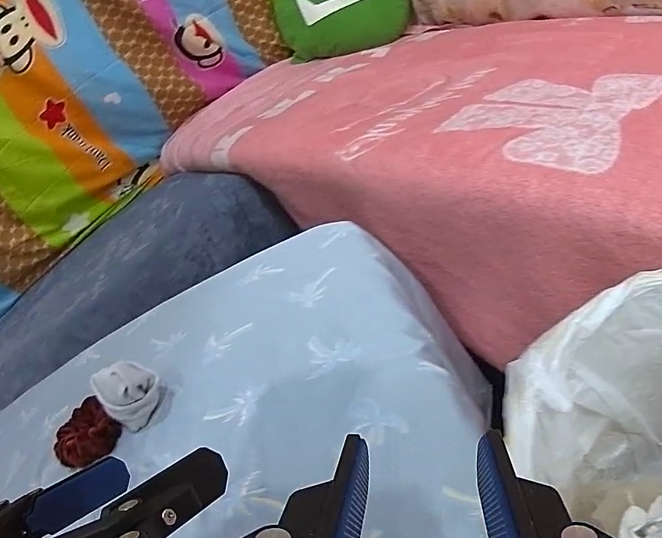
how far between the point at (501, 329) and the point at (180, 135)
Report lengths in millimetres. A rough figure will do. 883 mm
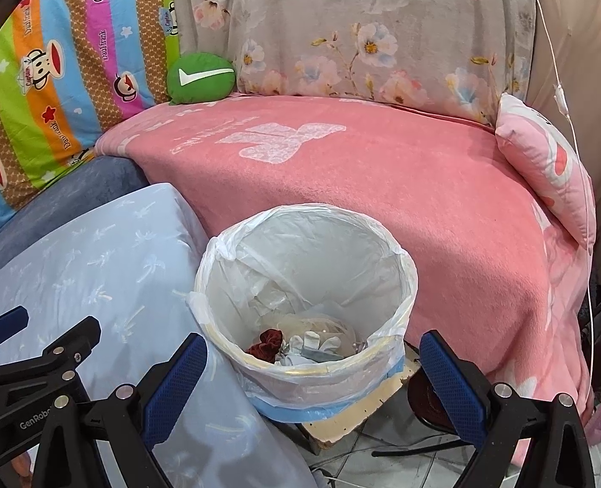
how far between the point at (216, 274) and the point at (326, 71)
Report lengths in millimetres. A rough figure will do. 924 mm
